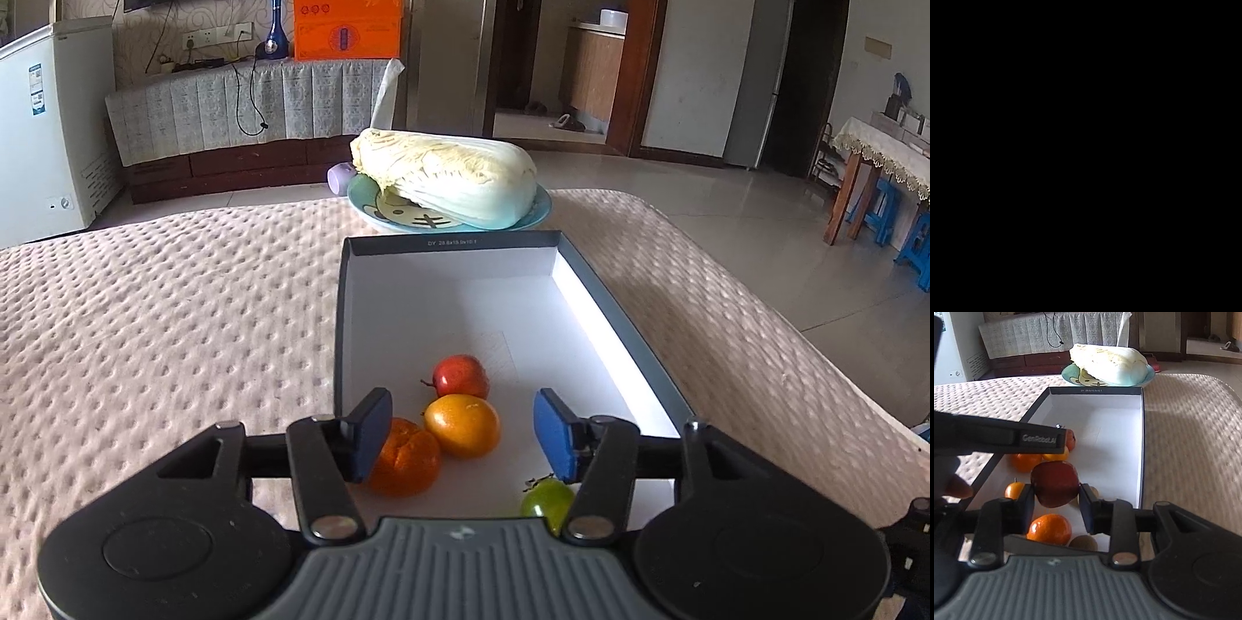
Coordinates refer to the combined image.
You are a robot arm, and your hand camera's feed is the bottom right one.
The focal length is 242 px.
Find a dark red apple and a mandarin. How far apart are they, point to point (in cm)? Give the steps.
Dark red apple: pixel (1056, 486), depth: about 12.8 cm
Mandarin: pixel (1049, 527), depth: about 19.5 cm
Difference across the image: about 5.3 cm
Depth difference = 19.5 - 12.8 = 6.7 cm
Straight-line distance = sqrt(difference across the image^2 + depth difference^2) = sqrt(5.3^2 + 6.7^2) = 8.5 cm
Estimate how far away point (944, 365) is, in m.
1.88
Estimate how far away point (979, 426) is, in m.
0.13
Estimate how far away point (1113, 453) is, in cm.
31.9
